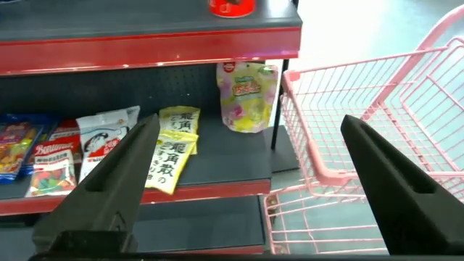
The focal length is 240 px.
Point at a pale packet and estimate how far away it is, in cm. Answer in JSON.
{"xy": [247, 94], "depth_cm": 66.3}
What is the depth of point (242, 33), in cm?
29.9
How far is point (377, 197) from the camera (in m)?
0.095
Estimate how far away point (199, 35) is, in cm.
29.9
